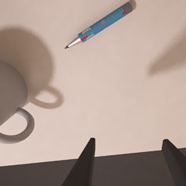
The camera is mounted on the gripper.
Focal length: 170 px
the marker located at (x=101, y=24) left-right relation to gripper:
left
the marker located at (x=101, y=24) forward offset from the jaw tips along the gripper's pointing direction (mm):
106
